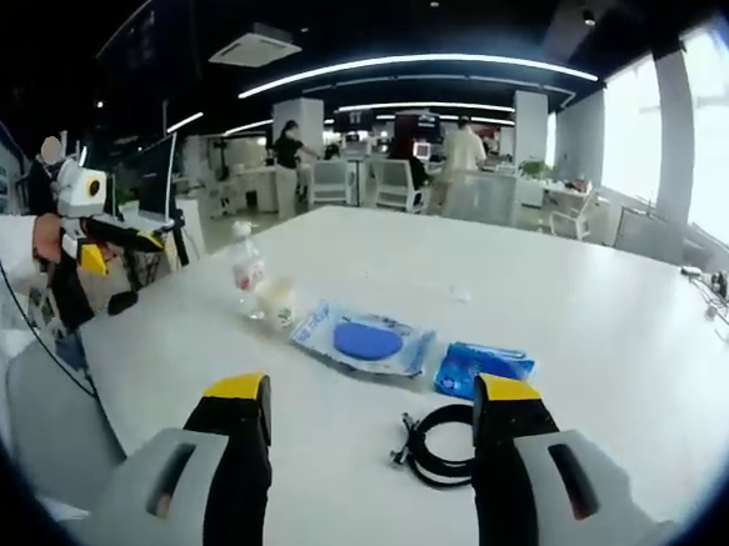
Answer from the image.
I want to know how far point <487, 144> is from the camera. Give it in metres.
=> Close to 4.933 m.
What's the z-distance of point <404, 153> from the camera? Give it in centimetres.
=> Approximately 265.5 cm.
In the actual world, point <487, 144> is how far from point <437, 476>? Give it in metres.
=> That's roughly 6.223 m.
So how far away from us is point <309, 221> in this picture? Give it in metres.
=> That's 1.029 m.
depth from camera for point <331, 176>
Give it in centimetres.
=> Approximately 301.7 cm.
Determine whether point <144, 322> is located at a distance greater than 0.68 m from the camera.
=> Nope.
